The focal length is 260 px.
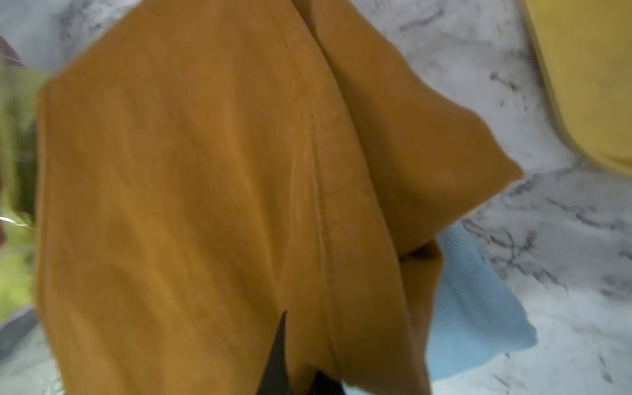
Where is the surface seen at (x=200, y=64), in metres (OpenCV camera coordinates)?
(-0.076, -0.082, 0.164)

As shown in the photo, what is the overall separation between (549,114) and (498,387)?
0.149m

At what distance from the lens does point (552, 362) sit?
0.498 ft

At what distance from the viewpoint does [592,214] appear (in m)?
0.153

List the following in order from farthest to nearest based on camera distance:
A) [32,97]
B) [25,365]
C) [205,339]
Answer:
1. [25,365]
2. [32,97]
3. [205,339]

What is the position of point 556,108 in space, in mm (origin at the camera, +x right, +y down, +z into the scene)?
(140, -49, 158)

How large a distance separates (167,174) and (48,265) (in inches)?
3.85

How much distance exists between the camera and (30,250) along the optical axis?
0.658 ft

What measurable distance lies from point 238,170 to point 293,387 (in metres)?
0.105

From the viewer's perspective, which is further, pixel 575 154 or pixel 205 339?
pixel 575 154

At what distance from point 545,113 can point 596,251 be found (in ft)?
0.249

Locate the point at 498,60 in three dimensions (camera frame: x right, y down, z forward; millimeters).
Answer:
(120, -85, 175)

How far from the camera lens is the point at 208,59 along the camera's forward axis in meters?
0.163

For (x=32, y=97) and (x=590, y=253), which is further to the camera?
(x=32, y=97)

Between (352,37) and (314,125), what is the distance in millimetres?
59

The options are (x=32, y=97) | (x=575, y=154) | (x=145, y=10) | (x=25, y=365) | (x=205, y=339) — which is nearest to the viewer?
(x=205, y=339)

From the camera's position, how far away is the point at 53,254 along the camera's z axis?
165 mm

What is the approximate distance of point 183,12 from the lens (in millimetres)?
175

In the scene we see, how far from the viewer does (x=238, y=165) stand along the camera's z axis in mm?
145

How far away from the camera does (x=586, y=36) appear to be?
0.520 feet

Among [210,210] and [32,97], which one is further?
[32,97]

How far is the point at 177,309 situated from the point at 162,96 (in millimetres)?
127

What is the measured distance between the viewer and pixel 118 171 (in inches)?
6.59
